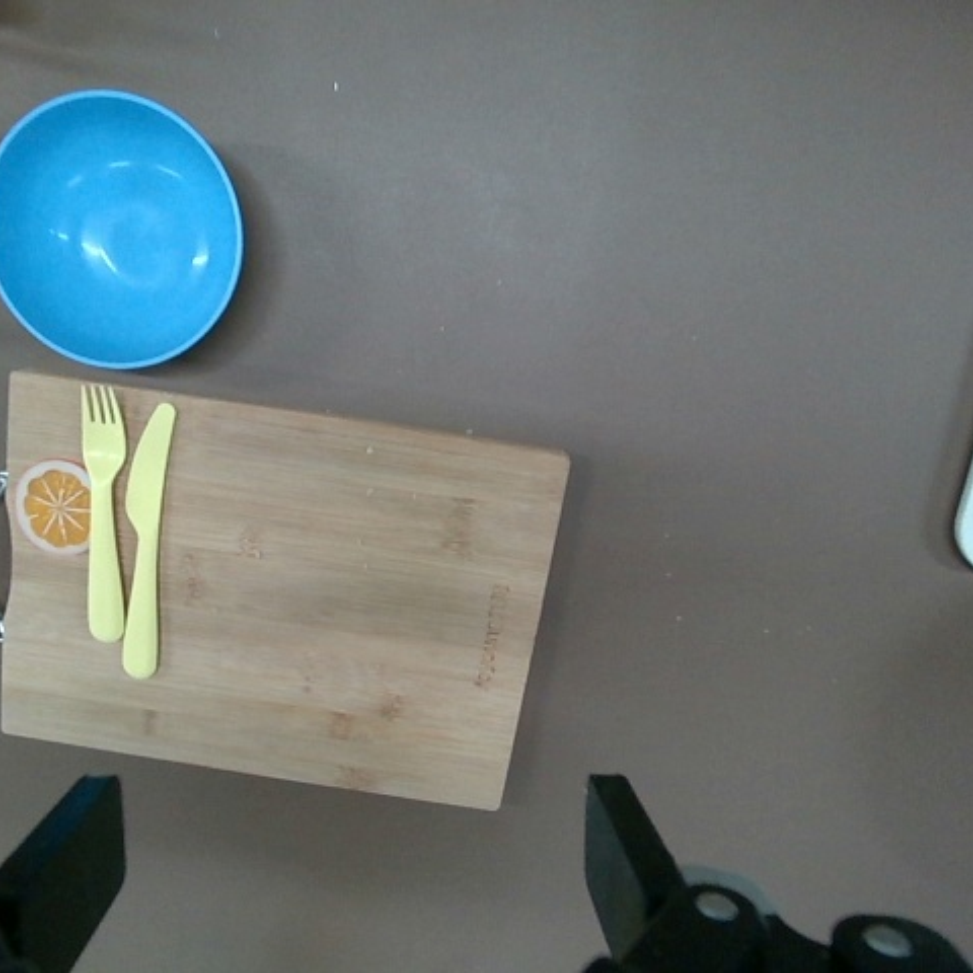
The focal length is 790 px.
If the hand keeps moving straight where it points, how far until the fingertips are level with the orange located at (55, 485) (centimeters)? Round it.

30 cm

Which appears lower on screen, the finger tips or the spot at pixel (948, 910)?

The spot at pixel (948, 910)

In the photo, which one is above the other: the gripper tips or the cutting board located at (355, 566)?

The cutting board located at (355, 566)

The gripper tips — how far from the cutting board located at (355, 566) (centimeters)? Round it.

31 cm

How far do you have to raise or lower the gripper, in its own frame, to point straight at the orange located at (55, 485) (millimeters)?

Up 41 mm

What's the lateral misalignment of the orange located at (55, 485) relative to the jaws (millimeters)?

Left 198 mm

